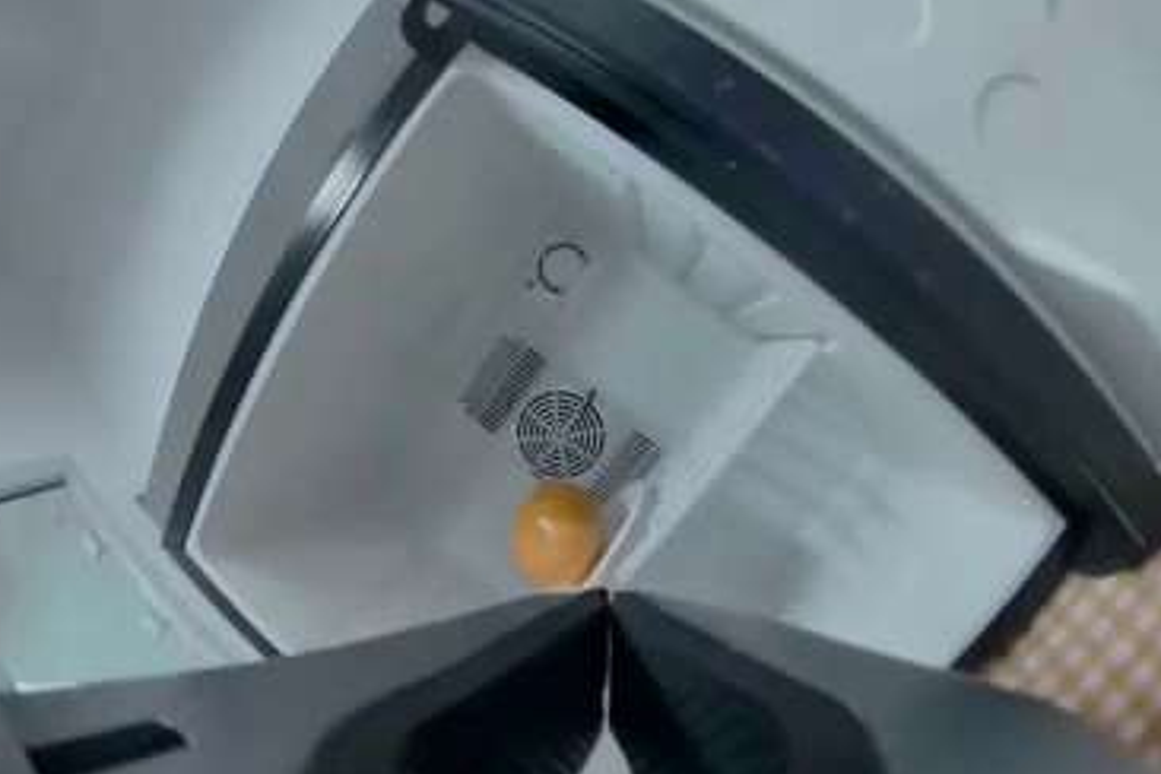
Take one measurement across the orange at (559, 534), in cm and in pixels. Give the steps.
Physical size ≈ 6.3 cm
Opposite edges: (512, 534), (604, 534)
Size in pixels = 604 - 512 = 92 px
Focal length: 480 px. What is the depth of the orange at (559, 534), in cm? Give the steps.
Depth = focal length × physical size / size in pixels = 480 × 6.3 / 92 = 32.9 cm
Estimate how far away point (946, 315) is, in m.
0.145
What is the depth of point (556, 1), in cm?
15.6
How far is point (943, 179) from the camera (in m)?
0.137
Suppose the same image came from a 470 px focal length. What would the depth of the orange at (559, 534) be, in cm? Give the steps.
Depth = focal length × physical size / size in pixels = 470 × 6.3 / 92 = 32.2 cm
